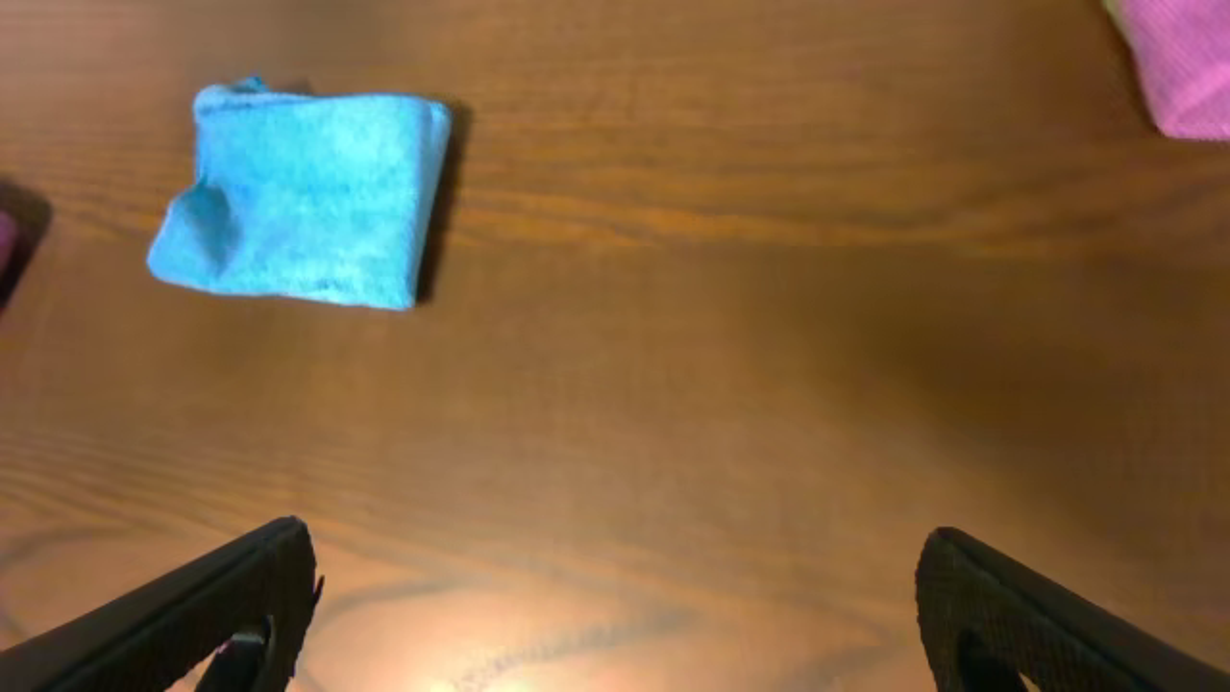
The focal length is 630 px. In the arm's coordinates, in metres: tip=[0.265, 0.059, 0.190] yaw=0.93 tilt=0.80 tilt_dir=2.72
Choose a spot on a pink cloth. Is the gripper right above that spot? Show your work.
Pink cloth: pixel (1173, 74)
Where the gripper would land: (704, 571)
Gap right in the image ≈ 0.216 m
Gap up in the image ≈ 0.209 m
Image right, in the arm's axes = (cos(yaw), sin(yaw)) = (cos(0.93), sin(0.93)) = (0.598, 0.802)
Image up, in the arm's axes = (-sin(yaw), cos(yaw)) = (-0.802, 0.598)
Move = gap right · image right + gap up · image up = 0.216 · (0.598, 0.802) + 0.209 · (-0.802, 0.598) = (-0.038, 0.298) m
Target = tip + move = (0.265, 0.059) + (-0.038, 0.298) = (0.227, 0.357) m
Length of the move = √((-0.038)² + 0.298²) = 0.300 m
Lined up (within 0.02 m)? 0.300 ≥ 0.02, so no
